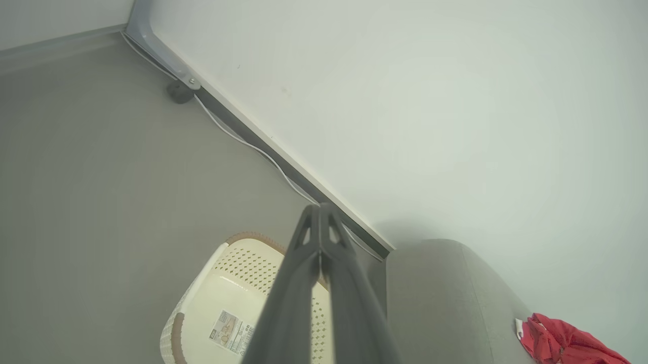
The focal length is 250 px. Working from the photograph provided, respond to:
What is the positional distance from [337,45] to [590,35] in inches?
19.91

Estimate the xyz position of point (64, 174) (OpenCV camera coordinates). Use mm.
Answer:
(-460, -31, 406)

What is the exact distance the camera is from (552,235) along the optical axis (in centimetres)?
76.1

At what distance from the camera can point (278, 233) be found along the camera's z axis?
67.7 cm

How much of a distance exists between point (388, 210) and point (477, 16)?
56.1 cm

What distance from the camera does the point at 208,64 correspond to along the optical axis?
0.650m

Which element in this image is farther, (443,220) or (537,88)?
(443,220)

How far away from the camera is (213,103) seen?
2.316 ft

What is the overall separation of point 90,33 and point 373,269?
39.29 inches

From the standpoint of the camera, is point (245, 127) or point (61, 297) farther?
point (245, 127)

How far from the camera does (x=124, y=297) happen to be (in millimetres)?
384

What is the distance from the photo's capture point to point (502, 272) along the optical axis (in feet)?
3.036

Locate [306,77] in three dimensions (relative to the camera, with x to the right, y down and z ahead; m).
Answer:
(-0.050, -0.292, 0.620)

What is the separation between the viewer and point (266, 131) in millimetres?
744

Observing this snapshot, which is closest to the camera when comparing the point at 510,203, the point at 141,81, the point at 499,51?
the point at 499,51

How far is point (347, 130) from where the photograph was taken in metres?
0.689

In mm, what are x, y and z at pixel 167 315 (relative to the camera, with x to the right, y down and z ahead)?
(-274, 213, 412)

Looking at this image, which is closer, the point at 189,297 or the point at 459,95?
the point at 189,297

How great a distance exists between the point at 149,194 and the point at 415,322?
656 millimetres

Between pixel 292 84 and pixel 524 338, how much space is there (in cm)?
80.3

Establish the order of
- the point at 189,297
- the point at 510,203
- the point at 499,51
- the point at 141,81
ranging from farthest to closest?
the point at 510,203
the point at 141,81
the point at 499,51
the point at 189,297

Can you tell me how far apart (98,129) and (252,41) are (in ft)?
1.280

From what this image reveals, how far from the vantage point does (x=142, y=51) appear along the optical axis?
626mm
